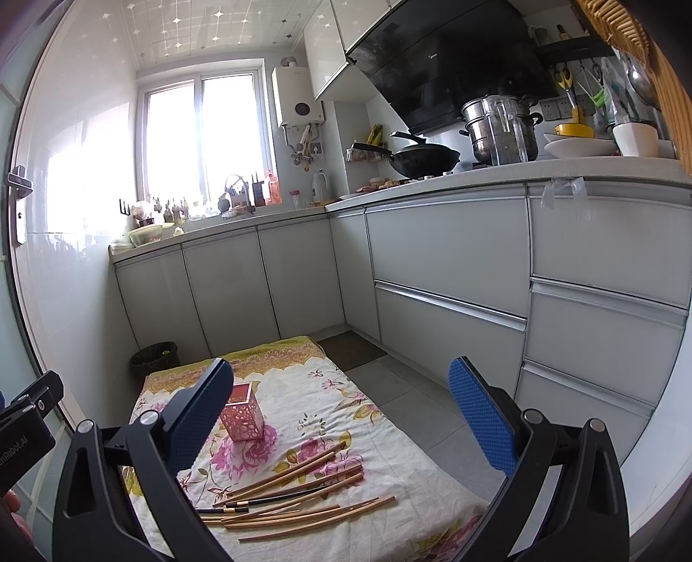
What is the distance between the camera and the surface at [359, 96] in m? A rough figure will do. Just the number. 1.5
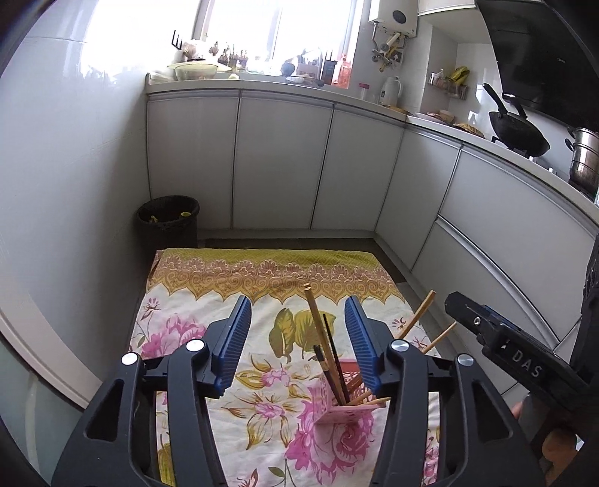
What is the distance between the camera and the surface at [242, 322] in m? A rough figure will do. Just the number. 0.1
